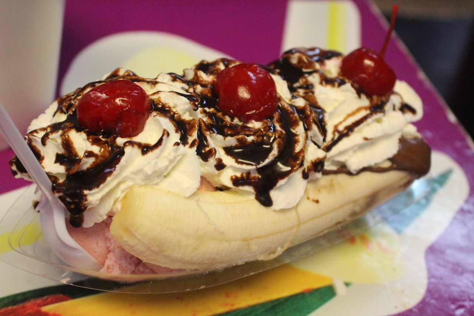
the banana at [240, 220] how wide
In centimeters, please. Approximately 2.7 cm.
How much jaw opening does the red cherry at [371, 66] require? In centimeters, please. Approximately 2.5 cm.
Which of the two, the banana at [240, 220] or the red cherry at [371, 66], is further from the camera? The red cherry.
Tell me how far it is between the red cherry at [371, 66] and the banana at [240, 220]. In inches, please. Approximately 3.9 in.
